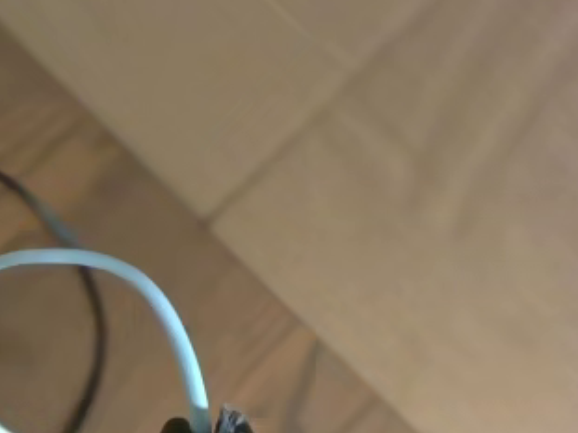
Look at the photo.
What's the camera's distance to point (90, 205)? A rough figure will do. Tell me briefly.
Estimated at 403 millimeters.

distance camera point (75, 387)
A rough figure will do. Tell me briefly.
Looks like 331 millimeters.

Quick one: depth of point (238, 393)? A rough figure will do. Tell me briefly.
Roughly 396 millimeters from the viewpoint.

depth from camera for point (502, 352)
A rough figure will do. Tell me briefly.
410 millimeters from the camera.

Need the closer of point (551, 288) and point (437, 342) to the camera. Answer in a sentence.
It's point (551, 288).

